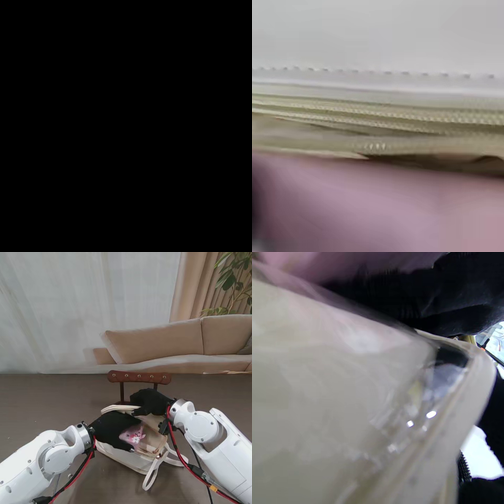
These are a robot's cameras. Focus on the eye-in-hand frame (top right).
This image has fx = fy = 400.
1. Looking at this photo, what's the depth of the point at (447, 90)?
6.8 centimetres.
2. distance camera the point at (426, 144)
7.2 centimetres.
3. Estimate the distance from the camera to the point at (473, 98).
6.5 centimetres.
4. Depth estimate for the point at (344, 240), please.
7.4 centimetres.
